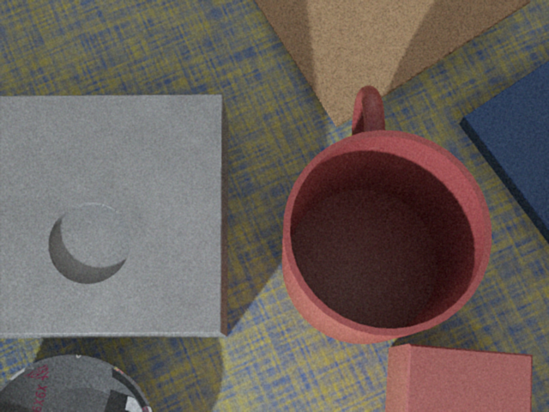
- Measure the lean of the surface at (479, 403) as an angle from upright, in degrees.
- around 90 deg
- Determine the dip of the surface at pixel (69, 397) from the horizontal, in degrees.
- around 0 deg
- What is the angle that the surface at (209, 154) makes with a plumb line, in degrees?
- around 90 deg
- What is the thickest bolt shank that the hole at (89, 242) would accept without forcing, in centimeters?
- around 4 centimetres
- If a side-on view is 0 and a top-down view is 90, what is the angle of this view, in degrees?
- around 78 deg
